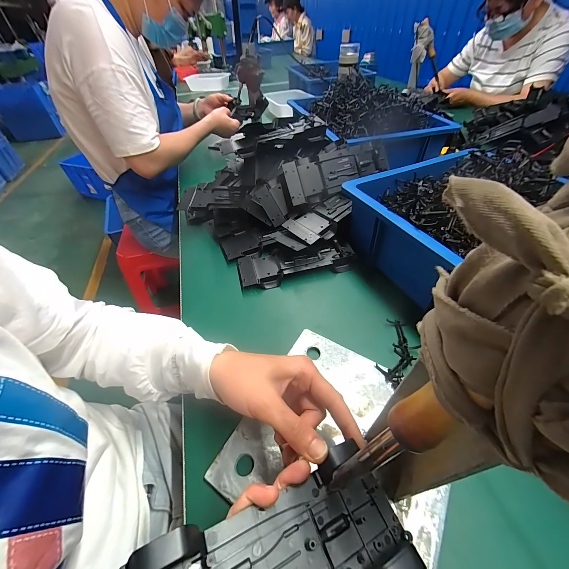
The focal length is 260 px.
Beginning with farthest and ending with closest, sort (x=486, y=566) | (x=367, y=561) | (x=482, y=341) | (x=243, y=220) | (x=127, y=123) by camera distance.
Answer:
(x=127, y=123) > (x=243, y=220) > (x=486, y=566) > (x=367, y=561) > (x=482, y=341)

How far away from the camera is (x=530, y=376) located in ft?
0.246

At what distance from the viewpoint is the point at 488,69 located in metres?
1.125

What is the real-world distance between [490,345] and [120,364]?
1.151 feet

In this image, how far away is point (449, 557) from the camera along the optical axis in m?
0.214

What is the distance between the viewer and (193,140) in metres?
0.743

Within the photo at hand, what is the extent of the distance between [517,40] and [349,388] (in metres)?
1.551

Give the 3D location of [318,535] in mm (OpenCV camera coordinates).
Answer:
(23, 169, 177)

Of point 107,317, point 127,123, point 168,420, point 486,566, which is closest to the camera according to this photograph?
point 486,566

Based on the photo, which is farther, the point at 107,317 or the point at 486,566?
the point at 107,317

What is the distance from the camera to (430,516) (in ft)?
0.728

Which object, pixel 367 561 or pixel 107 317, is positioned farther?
pixel 107 317

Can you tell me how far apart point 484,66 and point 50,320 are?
1740mm

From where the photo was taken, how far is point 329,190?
469 mm

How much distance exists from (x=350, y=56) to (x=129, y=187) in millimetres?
885

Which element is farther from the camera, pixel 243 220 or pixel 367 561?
pixel 243 220

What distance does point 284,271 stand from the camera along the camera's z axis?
0.424 meters

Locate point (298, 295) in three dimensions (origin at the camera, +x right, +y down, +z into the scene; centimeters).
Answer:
(2.3, 1.7, 41.9)

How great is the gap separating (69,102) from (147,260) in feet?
1.692

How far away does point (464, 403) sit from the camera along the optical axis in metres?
0.099

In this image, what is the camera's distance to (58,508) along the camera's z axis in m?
0.208

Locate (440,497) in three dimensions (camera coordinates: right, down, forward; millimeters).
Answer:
(137, 187, 230)

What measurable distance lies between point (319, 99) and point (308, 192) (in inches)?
22.22
